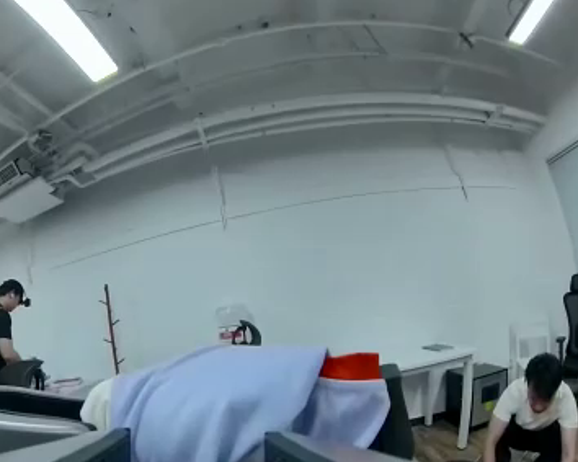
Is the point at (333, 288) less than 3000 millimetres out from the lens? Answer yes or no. yes
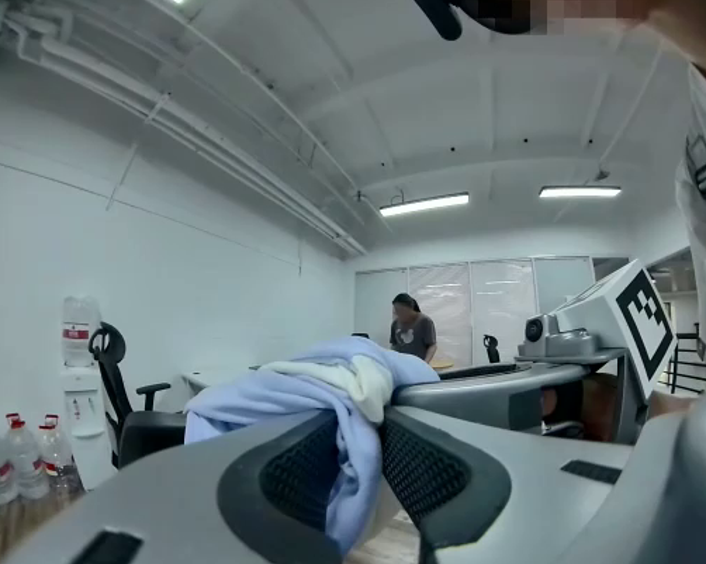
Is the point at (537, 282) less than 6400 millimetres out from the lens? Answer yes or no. yes
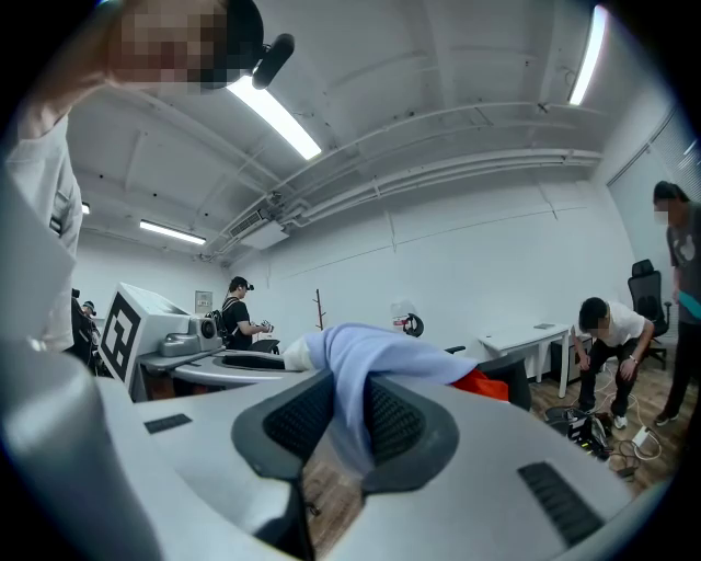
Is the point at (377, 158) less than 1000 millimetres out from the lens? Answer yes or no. no
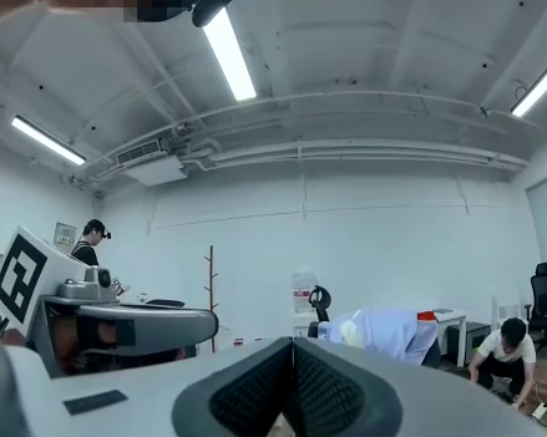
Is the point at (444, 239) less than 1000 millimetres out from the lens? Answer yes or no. no
